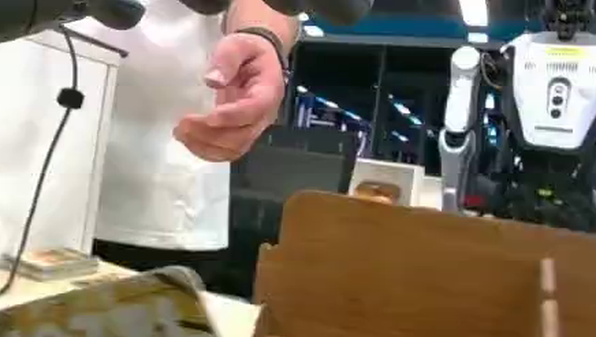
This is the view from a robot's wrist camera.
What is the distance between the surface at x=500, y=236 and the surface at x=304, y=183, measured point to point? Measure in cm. 133.5 cm
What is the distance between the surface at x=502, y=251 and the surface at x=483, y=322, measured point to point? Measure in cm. 2.7 cm
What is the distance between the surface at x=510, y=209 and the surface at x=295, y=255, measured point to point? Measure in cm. 190.4 cm
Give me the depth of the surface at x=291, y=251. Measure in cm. 24.4 cm
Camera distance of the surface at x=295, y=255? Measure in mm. 243 mm
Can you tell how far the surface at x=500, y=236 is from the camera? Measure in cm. 22.2 cm
